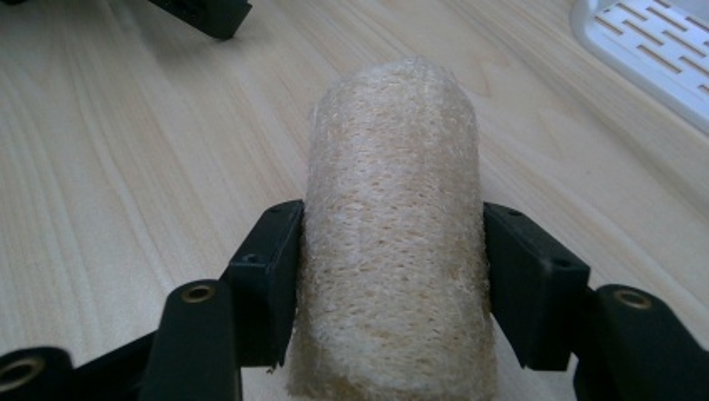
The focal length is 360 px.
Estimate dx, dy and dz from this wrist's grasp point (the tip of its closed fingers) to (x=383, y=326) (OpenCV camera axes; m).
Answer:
(-0.004, 0.014, -0.053)

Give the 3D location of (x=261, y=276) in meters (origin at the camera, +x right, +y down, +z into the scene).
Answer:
(-0.016, 0.014, 0.064)

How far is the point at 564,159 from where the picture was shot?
5.84 inches

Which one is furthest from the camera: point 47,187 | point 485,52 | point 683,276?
point 485,52

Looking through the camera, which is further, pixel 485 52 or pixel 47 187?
pixel 485 52

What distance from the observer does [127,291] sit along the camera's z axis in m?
0.127

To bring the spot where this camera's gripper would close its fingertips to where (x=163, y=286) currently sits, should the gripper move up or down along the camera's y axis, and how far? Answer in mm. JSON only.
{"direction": "down", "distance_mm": 24}

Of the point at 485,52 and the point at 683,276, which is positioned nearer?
the point at 683,276

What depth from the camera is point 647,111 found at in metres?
0.159

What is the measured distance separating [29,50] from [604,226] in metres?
0.283

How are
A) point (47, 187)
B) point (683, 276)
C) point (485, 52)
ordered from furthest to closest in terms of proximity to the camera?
1. point (485, 52)
2. point (47, 187)
3. point (683, 276)

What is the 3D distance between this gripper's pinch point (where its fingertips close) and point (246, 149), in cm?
7.4

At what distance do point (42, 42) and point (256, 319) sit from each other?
22.0cm

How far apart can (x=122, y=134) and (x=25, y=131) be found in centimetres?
4.6

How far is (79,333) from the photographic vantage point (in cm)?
12.1

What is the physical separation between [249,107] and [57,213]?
87 mm

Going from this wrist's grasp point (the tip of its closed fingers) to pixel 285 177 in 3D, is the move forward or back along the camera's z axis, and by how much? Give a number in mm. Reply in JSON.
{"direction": "forward", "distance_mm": 35}

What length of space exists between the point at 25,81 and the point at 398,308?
0.724ft

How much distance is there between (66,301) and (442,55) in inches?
7.33

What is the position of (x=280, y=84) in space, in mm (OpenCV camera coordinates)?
(-35, -55, 172)

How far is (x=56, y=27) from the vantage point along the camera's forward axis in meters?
0.197

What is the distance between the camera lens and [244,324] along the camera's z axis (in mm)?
67

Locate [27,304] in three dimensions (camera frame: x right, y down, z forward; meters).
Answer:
(-0.114, 0.037, 0.126)

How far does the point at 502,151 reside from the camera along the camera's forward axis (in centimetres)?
15.1

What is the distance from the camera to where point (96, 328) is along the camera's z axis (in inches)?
4.79

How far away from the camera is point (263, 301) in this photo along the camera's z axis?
6.5cm
